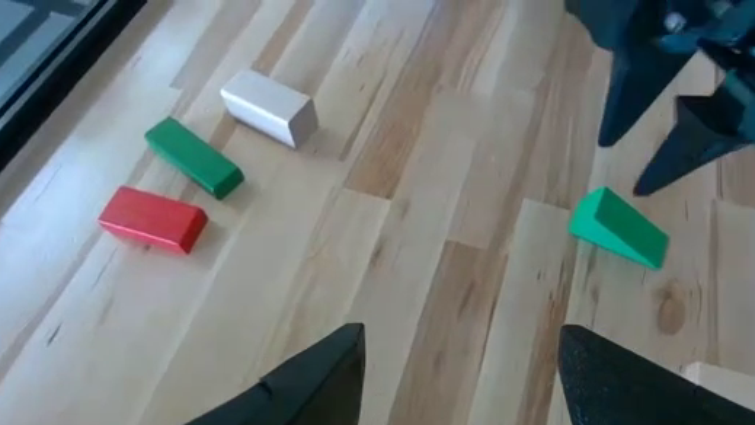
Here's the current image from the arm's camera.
Prompt: Which of the gripper's sides, left or right, faces the green block seen at x=188, y=153 from the wrist camera's view?
(A) right (B) left
Response: (B) left

Prompt: A hand sweeping in sideways from the left side of the frame would come level with which one first, the red block seen at x=143, y=217 or the plain wood block seen at x=266, y=104?
(A) the plain wood block (B) the red block
Response: (B) the red block

Prompt: Suppose the gripper picks items starting from the bottom of the frame and working up. Which of the red block seen at x=143, y=217 or the plain wood block seen at x=266, y=104 does it pick first?
(A) the plain wood block (B) the red block
Response: (B) the red block

Prompt: For someone standing across from the camera and looking straight back at it, is the plain wood block seen at x=266, y=104 to the right or left of the red block seen at x=143, y=217?
(A) right (B) left
Response: (B) left

Prompt: To bring the green block seen at x=188, y=153 to the middle of the view, should the image content be dragged left or right?
(A) right (B) left
Response: (A) right

Prompt: A horizontal line sweeps up the photo from the bottom edge. Which of the red block seen at x=143, y=217 or the green block seen at x=188, y=153 does it touch first?
(A) the green block (B) the red block
Response: (B) the red block

